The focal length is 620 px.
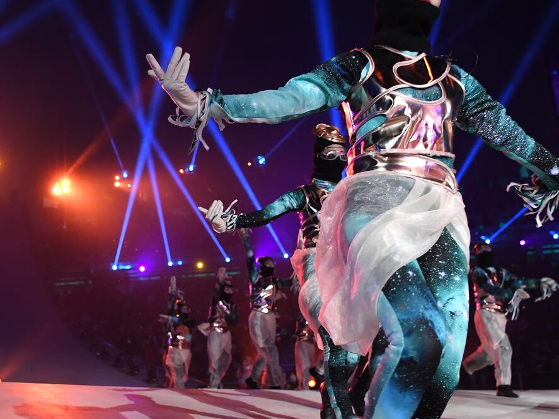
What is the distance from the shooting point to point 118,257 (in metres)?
24.6

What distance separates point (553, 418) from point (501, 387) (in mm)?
2387

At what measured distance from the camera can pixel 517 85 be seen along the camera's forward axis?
21.5m

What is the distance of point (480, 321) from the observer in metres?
8.53

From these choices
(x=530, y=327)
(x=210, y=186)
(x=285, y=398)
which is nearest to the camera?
(x=285, y=398)

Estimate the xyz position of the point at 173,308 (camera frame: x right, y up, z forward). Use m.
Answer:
(-2.03, -1.90, 11.60)

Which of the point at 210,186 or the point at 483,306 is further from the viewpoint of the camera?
the point at 210,186

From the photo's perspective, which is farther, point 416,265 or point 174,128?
point 174,128

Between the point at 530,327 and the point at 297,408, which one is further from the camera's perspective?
the point at 530,327

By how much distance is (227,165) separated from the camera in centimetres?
2246

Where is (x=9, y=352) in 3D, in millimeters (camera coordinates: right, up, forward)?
(-7945, -4201, 17385)

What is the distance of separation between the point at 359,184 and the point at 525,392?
286 inches

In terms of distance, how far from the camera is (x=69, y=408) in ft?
14.7

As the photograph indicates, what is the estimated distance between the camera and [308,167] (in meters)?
22.4

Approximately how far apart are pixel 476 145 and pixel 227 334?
13.0m

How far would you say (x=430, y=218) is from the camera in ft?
7.74

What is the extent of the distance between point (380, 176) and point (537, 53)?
20787 millimetres

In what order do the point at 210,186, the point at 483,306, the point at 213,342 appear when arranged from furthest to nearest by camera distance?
the point at 210,186 → the point at 213,342 → the point at 483,306

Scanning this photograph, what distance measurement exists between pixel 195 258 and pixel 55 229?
21.5 ft

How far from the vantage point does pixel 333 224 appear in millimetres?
2602

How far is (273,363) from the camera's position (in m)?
10.5

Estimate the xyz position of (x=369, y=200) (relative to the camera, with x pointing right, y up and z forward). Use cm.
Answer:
(35, 4, 242)

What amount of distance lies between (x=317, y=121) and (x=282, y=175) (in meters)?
2.28
